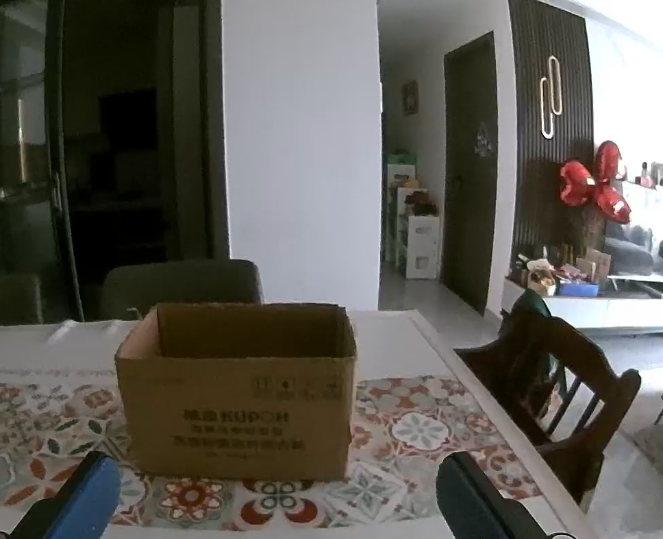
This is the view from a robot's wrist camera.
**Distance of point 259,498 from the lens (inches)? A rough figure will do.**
15

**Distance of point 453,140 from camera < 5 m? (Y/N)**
Y

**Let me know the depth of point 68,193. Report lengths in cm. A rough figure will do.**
159

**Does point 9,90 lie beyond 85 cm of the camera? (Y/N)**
Y

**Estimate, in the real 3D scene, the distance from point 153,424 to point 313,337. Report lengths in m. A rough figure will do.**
0.22

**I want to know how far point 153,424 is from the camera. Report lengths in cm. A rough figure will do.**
37

